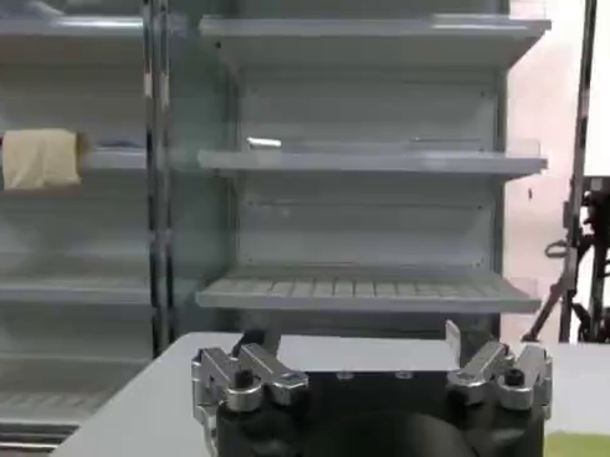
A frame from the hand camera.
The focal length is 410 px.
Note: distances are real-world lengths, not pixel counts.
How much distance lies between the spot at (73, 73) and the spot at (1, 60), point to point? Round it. roughly 0.2 m
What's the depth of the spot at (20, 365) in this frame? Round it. roughly 1.5 m
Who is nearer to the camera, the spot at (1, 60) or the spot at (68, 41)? the spot at (68, 41)
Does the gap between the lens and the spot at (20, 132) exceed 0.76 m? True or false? true
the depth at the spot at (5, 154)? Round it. roughly 1.1 m
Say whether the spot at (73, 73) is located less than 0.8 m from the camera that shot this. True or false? false
